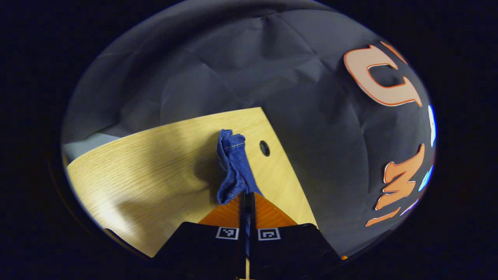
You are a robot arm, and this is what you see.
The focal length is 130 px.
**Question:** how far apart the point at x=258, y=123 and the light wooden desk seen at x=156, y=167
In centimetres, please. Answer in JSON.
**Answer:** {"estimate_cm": 39.6}

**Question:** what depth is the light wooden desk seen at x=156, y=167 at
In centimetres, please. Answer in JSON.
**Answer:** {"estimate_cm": 14.4}

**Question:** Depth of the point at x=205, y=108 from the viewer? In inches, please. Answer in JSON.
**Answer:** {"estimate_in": 22.1}

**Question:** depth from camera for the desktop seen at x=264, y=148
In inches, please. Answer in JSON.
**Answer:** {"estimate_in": 17.2}

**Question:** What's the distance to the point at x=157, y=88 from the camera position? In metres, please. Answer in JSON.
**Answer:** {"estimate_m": 0.426}

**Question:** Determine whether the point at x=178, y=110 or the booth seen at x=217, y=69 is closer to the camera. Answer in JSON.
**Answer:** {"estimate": "booth seen at x=217, y=69"}

